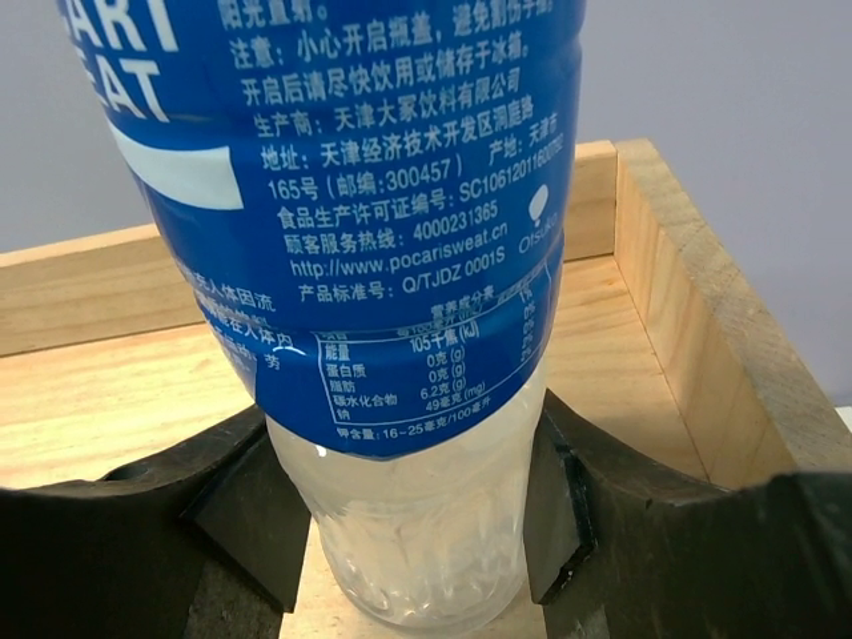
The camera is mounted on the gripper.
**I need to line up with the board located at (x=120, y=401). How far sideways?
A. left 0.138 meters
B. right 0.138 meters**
A.

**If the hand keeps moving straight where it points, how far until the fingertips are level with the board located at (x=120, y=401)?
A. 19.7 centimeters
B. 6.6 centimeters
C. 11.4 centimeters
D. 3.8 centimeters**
D.

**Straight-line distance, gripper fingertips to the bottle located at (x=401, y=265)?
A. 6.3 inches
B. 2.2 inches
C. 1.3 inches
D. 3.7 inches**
D.

